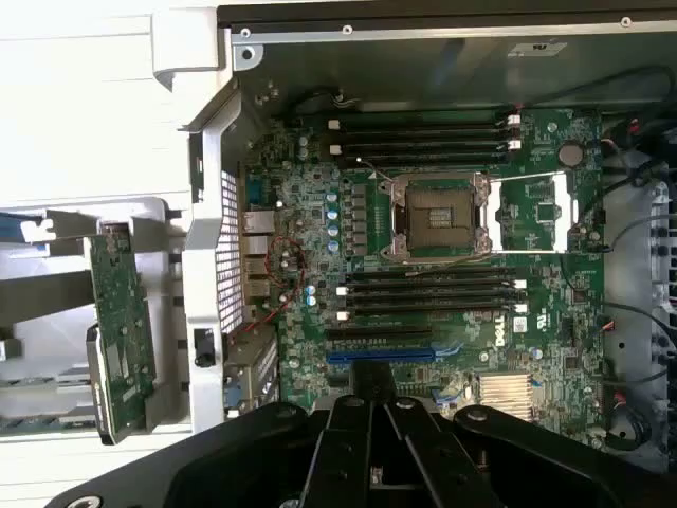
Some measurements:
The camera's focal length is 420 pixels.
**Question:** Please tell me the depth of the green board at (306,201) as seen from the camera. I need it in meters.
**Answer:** 0.358 meters

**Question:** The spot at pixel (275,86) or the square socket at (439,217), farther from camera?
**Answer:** the square socket at (439,217)

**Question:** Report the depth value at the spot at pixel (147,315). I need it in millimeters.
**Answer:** 363 millimeters

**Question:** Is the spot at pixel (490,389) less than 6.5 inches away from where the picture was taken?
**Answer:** no

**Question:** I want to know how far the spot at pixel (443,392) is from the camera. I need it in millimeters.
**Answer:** 364 millimeters

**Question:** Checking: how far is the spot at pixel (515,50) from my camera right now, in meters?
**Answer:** 0.238 meters

